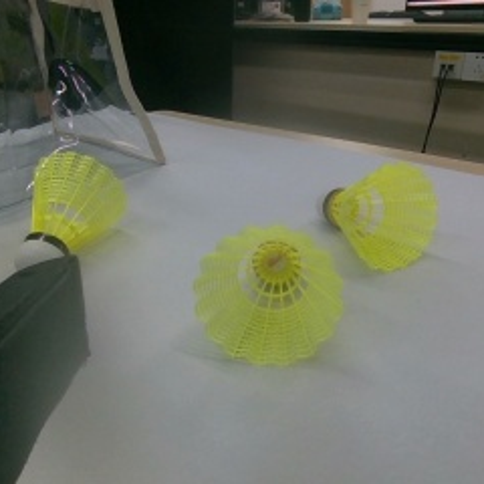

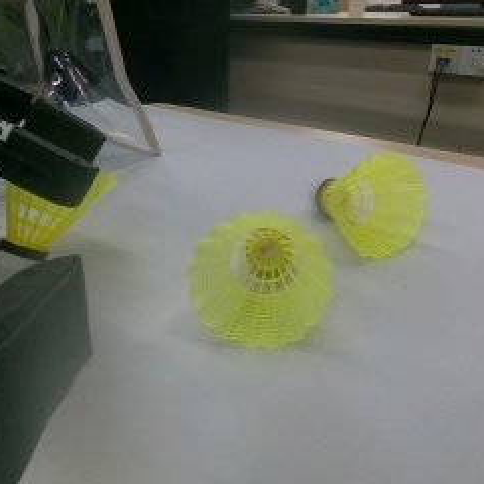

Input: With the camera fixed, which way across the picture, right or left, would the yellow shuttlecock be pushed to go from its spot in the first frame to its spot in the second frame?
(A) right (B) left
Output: (B)
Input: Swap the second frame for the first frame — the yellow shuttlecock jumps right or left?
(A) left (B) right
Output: (B)
